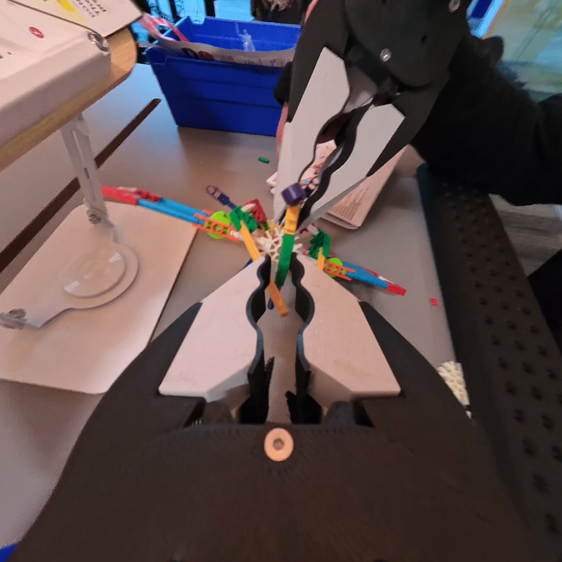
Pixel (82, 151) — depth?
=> 212 mm
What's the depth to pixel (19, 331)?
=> 229 mm
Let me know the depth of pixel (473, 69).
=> 244 mm
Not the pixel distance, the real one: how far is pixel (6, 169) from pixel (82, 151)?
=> 275 mm
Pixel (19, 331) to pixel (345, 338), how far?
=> 316 mm
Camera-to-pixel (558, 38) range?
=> 2622 mm
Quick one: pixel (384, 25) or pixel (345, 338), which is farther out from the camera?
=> Pixel (384, 25)
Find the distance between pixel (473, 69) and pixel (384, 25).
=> 201 mm
